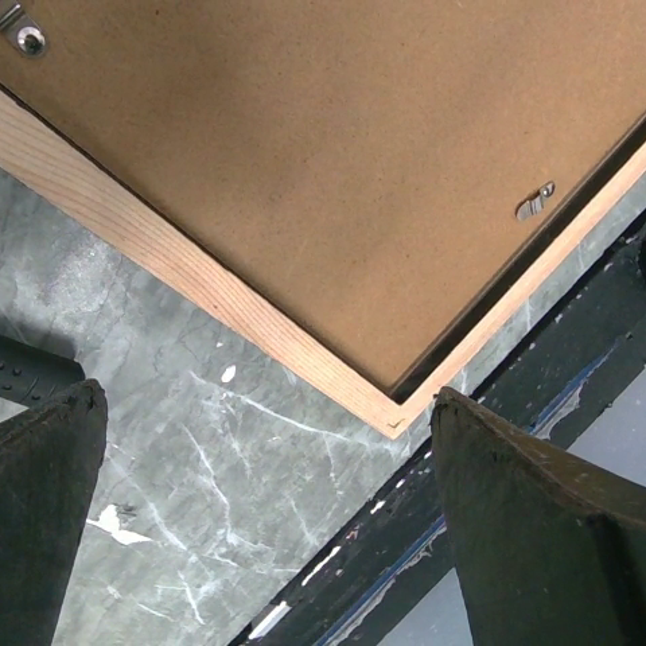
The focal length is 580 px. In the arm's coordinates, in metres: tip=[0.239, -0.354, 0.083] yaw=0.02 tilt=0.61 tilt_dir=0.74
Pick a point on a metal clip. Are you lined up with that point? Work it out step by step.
Metal clip: at (529, 209)
Where the gripper would land if lowered vertically: (199, 310)
Gap right in the picture ≈ 0.148 m
Gap up in the picture ≈ 0.014 m
Picture right, in the arm's axes = (cos(yaw), sin(yaw)) = (cos(0.02), sin(0.02)) = (1.000, 0.020)
Picture up, in the arm's axes = (-sin(yaw), cos(yaw)) = (-0.020, 1.000)
Move = gap right * picture right + gap up * picture up = 0.148 * (1.000, 0.020) + 0.014 * (-0.020, 1.000) = (0.148, 0.017) m
New position = tip + move = (0.239, -0.354) + (0.148, 0.017) = (0.387, -0.337) m
Length of the move = sqrt(0.148^2 + 0.017^2) = 0.149 m
Lined up (within 0.02 m)? 0.149 >= 0.02, so no
